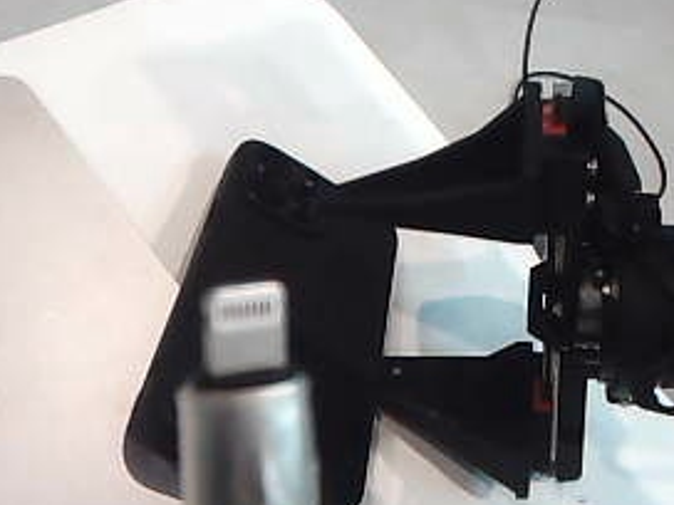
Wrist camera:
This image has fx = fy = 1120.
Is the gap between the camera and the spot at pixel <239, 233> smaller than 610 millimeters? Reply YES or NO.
YES
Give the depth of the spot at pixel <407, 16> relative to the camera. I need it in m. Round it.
About 1.81 meters
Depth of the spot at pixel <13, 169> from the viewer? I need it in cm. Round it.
About 40 centimeters
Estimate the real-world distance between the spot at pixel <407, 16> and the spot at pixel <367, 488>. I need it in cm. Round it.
About 148 centimeters
